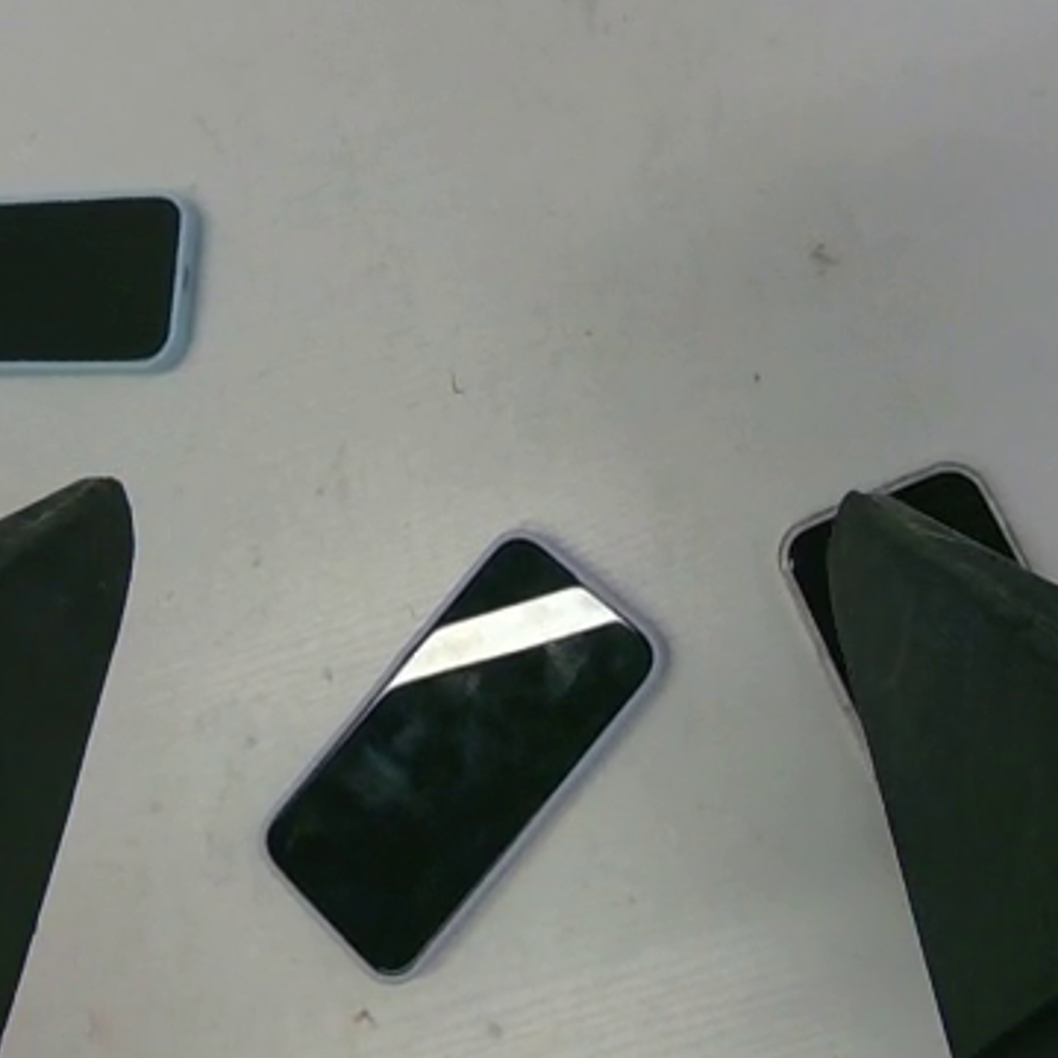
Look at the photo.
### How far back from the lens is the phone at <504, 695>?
399 mm

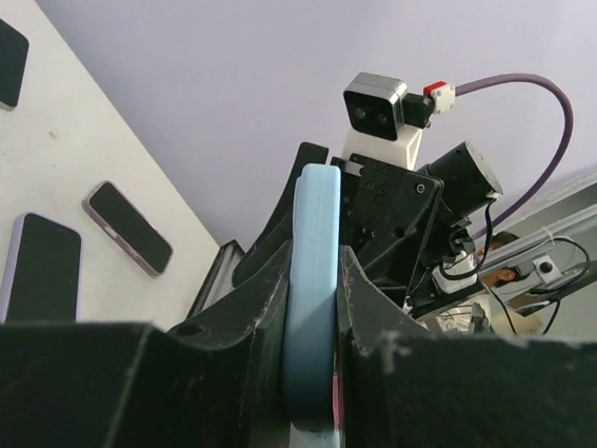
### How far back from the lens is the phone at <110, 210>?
572 mm

